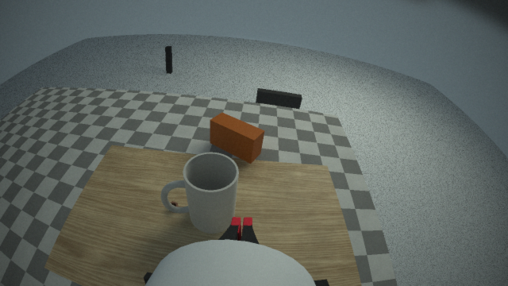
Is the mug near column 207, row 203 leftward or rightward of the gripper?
Left.
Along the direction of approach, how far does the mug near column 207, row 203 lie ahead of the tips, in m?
0.100 metres.
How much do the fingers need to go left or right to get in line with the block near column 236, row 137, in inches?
Left: 1.1 inches.
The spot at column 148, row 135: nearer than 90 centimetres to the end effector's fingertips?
Yes.
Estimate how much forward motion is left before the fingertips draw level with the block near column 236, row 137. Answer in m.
0.275 metres.
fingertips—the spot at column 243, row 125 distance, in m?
0.301 metres.
